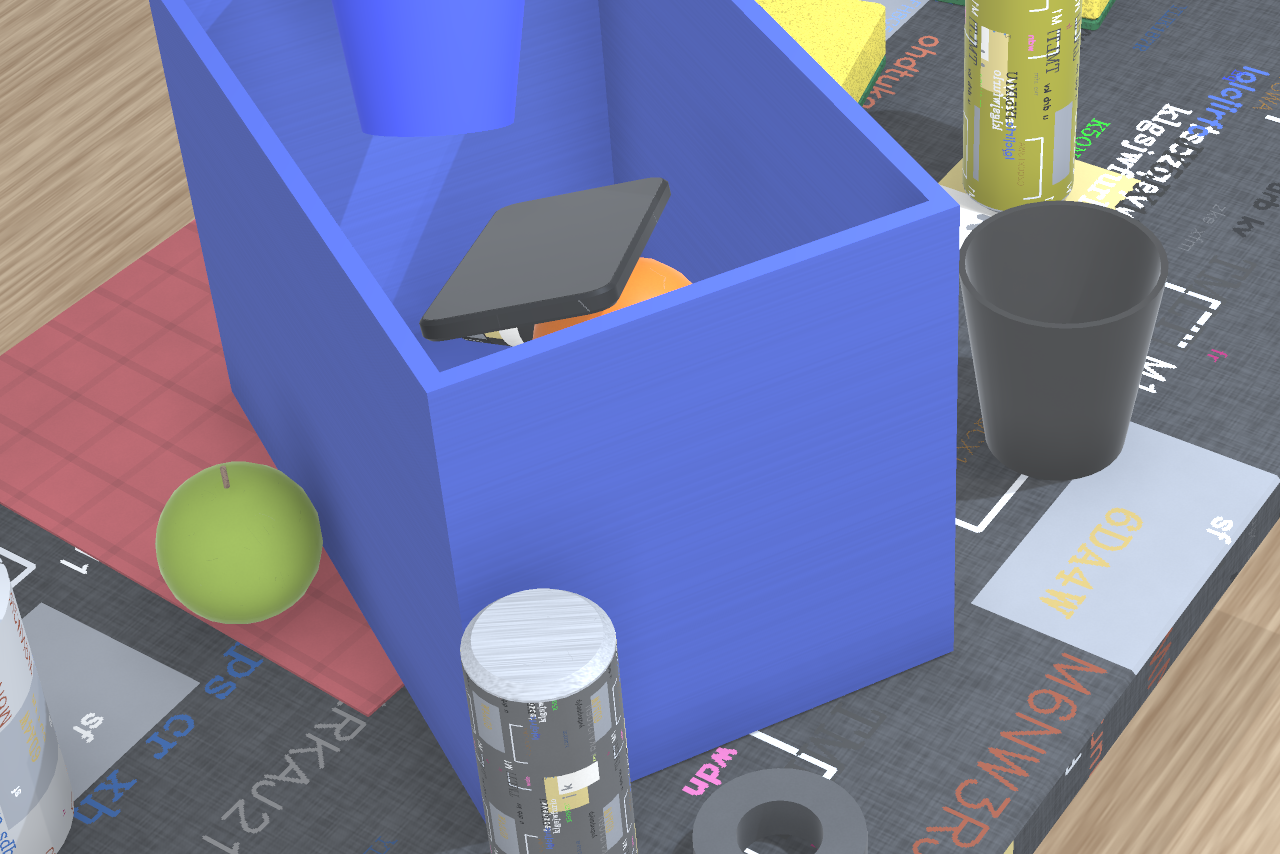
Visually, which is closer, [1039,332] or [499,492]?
[499,492]

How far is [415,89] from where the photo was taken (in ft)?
3.519

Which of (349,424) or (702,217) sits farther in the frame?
(702,217)

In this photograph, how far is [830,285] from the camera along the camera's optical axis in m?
0.946

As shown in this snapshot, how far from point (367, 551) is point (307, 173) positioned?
0.195 metres

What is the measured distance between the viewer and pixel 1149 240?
1138 millimetres

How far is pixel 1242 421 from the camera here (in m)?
1.189

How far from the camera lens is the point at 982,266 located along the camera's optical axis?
1.158 m

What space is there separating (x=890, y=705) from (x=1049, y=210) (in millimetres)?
230

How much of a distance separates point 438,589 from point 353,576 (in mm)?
151

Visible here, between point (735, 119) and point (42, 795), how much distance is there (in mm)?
375

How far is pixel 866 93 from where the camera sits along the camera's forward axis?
4.543 feet

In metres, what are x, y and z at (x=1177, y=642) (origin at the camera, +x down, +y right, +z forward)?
(0.087, 0.218, 1.116)

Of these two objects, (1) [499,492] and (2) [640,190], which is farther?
(2) [640,190]

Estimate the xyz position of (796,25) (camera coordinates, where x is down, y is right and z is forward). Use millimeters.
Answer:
(-201, 78, 1377)

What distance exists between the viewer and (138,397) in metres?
1.247

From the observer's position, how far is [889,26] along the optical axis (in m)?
1.440

